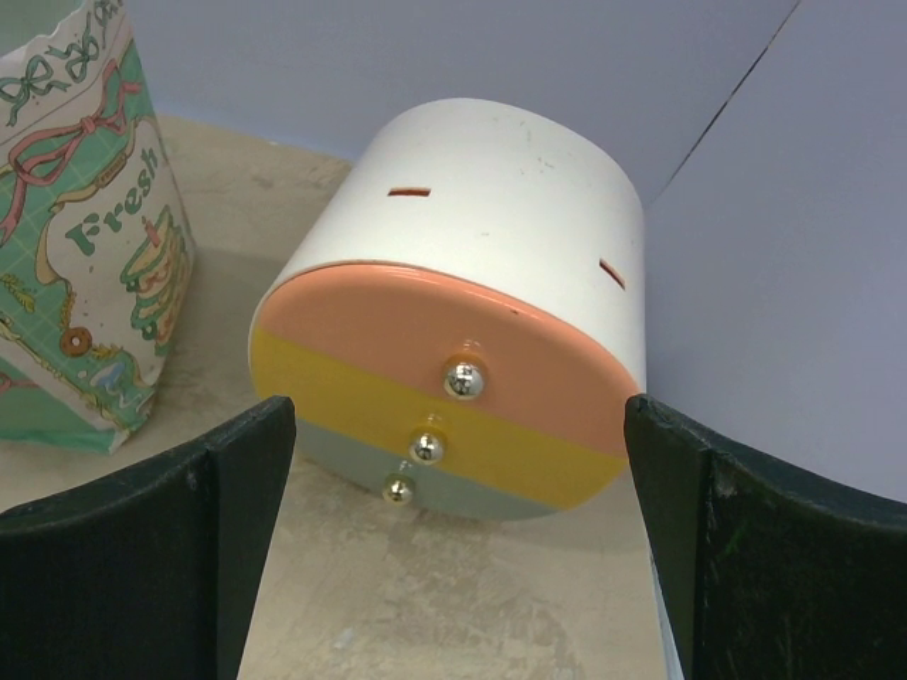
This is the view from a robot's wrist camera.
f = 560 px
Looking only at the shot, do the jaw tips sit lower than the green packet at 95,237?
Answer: Yes.
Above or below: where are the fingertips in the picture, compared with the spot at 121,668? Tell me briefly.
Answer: The fingertips appear above the spot at 121,668 in the picture.
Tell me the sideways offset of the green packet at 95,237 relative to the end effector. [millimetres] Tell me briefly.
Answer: Maybe 204 millimeters left.
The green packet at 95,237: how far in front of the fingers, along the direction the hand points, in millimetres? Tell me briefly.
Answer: 159 millimeters in the pointing direction.
